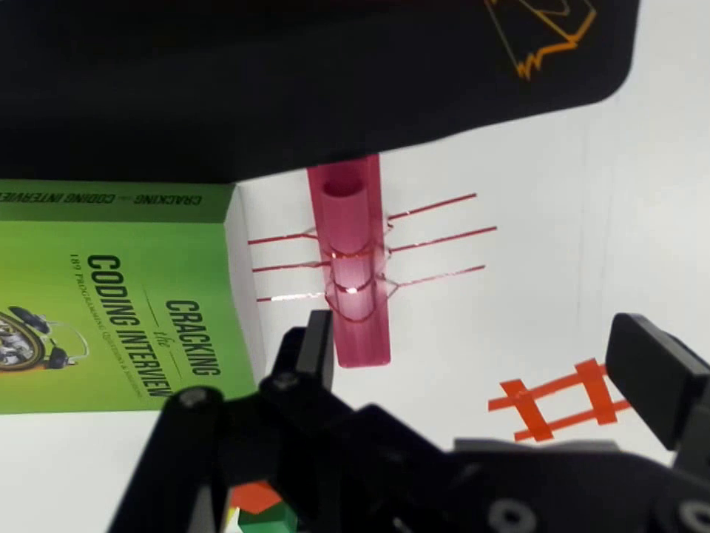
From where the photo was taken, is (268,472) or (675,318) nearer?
(268,472)

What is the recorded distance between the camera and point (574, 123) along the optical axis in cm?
29.0

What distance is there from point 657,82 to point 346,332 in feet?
0.813

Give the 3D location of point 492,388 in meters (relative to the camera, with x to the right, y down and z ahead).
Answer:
(0.122, 0.108, 0.448)

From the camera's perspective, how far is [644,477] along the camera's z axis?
0.261ft

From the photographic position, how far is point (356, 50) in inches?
10.21

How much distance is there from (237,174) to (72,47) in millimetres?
102

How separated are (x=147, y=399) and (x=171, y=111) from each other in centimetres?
21.2

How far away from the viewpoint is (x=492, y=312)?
38.9 centimetres

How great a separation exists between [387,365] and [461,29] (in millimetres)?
268

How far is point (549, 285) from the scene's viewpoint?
372 millimetres

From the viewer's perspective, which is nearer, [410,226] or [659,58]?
[659,58]

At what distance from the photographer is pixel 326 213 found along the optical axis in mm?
304

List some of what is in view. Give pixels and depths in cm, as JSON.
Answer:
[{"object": "pink half-tube", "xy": [360, 343], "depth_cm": 37.4}, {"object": "black mat", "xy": [274, 89], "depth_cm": 27.1}, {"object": "orange tape grid", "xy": [530, 410], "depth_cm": 46.9}, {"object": "green book", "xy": [82, 310], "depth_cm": 30.8}]

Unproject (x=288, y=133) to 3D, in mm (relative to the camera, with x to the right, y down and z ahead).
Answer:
(-37, -75, 288)

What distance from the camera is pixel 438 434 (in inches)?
19.31

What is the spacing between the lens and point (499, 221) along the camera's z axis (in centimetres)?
33.5

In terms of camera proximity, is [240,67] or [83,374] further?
[83,374]
